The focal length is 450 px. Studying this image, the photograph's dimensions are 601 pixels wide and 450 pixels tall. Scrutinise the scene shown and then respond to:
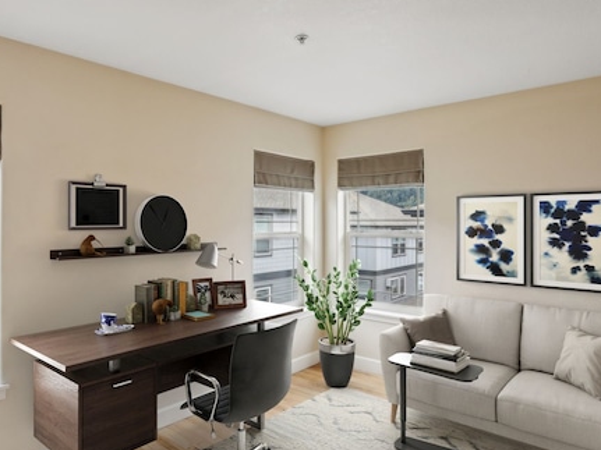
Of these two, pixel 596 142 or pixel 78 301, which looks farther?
pixel 596 142

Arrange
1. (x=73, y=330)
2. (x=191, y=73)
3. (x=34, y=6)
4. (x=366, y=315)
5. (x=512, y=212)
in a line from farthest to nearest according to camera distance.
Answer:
(x=366, y=315) > (x=512, y=212) > (x=191, y=73) > (x=73, y=330) > (x=34, y=6)

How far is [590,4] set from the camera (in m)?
2.30

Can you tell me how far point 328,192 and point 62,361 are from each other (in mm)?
3346

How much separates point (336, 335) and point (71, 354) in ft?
8.75

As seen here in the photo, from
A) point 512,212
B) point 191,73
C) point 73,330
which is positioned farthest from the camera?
point 512,212

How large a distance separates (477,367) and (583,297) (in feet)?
3.65

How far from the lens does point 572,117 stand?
3.51 m

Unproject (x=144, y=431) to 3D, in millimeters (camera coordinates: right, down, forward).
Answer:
(-818, 1076, 2286)

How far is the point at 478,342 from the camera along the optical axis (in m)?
3.64

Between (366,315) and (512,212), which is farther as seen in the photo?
(366,315)

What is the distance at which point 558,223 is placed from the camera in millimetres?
3556

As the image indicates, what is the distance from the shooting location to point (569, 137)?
3527mm

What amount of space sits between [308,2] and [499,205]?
96.0 inches

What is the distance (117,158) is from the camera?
293cm

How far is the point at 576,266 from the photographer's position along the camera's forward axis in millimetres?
3497

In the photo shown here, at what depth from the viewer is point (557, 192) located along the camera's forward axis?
357 cm

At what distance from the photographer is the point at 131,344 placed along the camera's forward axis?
7.38 ft

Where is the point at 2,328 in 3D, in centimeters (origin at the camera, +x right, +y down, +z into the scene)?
(-167, 58, 236)

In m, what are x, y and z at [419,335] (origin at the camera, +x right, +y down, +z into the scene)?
(0.88, 0.83, 3.53)

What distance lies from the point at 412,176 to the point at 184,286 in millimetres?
2363

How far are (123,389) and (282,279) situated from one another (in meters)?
2.49

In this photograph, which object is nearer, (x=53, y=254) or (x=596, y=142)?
(x=53, y=254)
